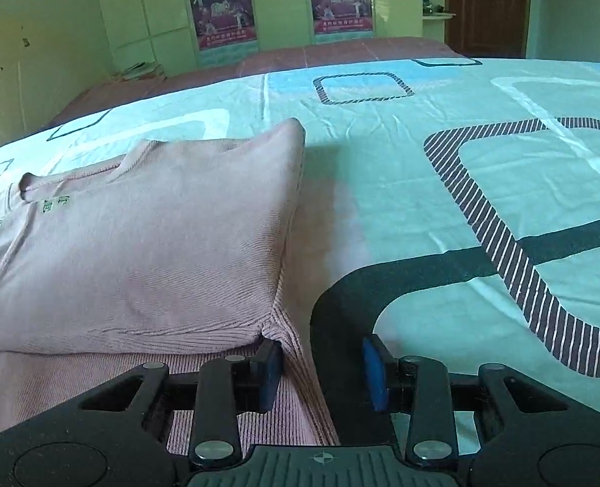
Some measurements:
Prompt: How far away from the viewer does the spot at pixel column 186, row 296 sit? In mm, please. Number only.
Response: 177

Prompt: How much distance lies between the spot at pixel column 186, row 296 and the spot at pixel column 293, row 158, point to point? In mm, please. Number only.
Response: 119

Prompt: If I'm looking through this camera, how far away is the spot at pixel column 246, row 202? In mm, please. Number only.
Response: 223

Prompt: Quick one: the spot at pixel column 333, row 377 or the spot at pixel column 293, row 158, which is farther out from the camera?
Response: spot at pixel column 293, row 158

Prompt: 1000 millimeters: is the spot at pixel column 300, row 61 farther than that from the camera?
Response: Yes

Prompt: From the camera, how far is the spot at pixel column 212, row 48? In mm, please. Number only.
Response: 2123

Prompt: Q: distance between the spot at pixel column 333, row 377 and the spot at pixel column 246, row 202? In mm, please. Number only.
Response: 120

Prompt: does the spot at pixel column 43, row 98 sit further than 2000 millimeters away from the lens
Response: No

